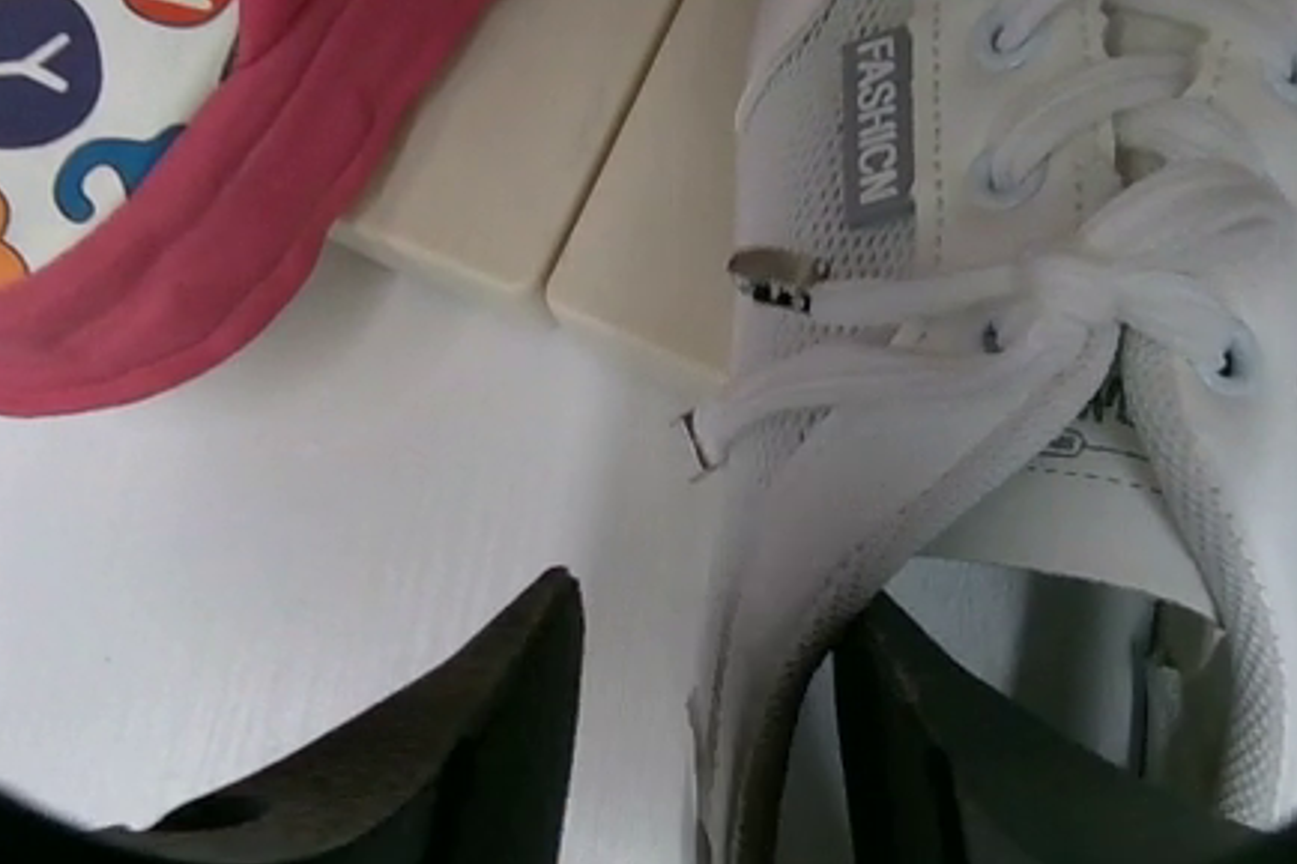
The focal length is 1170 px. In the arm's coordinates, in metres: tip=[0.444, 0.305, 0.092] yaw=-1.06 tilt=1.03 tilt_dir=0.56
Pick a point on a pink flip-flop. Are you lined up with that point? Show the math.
Pink flip-flop: pixel (97, 52)
Spot straight below the gripper: (699, 604)
Gap right in the picture ≈ -0.091 m
Gap up in the picture ≈ 0.082 m
Picture right, in the arm's axes = (cos(yaw), sin(yaw)) = (cos(-1.06), sin(-1.06)) = (0.489, -0.872)
Picture up, in the arm's axes = (-sin(yaw), cos(yaw)) = (0.872, 0.489)
Move = gap right × picture right + gap up × picture up = -0.091 × (0.489, -0.872) + 0.082 × (0.872, 0.489) = (0.027, 0.119) m
Target = tip + move = (0.444, 0.305) + (0.027, 0.119) = (0.471, 0.424) m
Length of the move = √(0.027² + 0.119²) = 0.122 m
Lined up (within 0.02 m)? 0.122 ≥ 0.02, so no
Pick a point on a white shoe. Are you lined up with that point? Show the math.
White shoe: pixel (1080, 22)
Spot straight below the gripper: (699, 604)
Gap right in the picture ≈ 0.049 m
Gap up in the picture ≈ 0.073 m
Picture right, in the arm's axes = (cos(yaw), sin(yaw)) = (cos(-1.06), sin(-1.06)) = (0.489, -0.872)
Picture up, in the arm's axes = (-sin(yaw), cos(yaw)) = (0.872, 0.489)
Move = gap right × picture right + gap up × picture up = 0.049 × (0.489, -0.872) + 0.073 × (0.872, 0.489) = (0.088, -0.007) m
Target = tip + move = (0.444, 0.305) + (0.088, -0.007) = (0.532, 0.298) m
Length of the move = √(0.088² + (-0.007)²) = 0.088 m
Lined up (within 0.02 m)? 0.088 ≥ 0.02, so no
